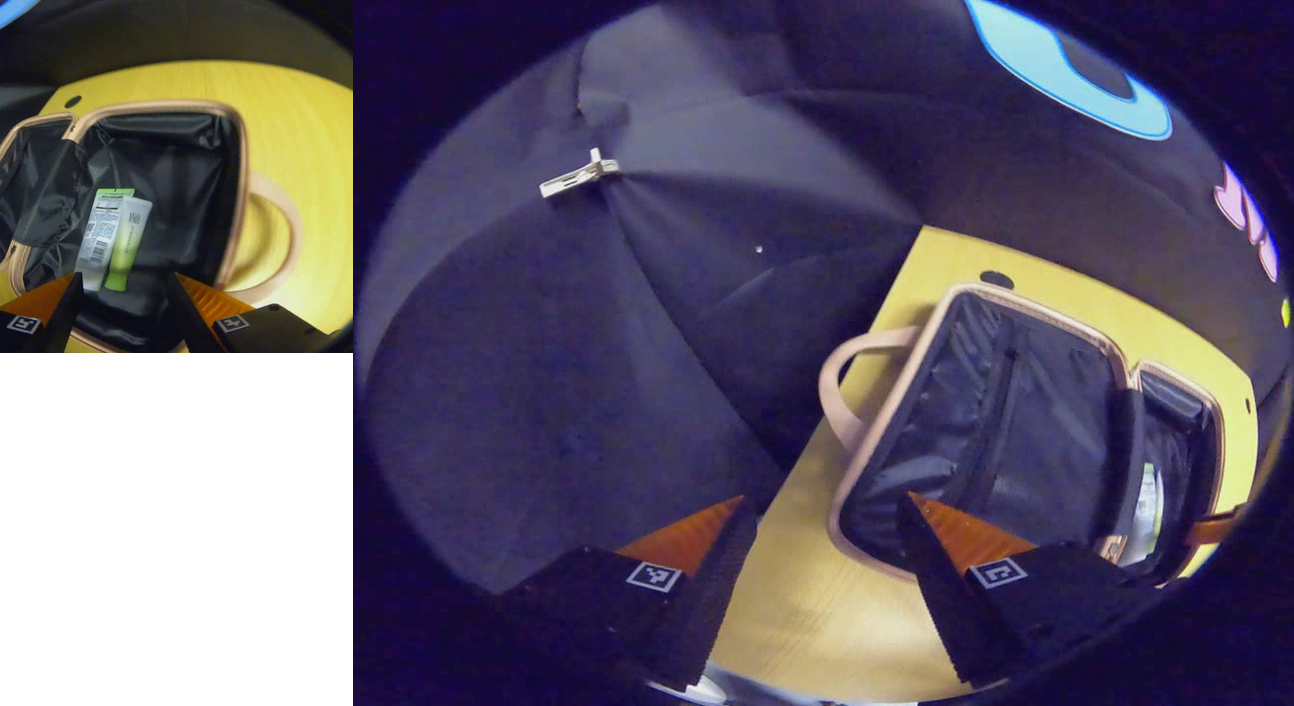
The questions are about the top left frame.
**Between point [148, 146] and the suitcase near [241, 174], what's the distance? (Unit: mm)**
162

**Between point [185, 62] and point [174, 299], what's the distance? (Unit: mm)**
524

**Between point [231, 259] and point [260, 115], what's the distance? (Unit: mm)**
269

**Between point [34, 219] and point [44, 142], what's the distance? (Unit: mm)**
172

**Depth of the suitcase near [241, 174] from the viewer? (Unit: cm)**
17.8

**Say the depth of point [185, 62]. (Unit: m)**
0.410

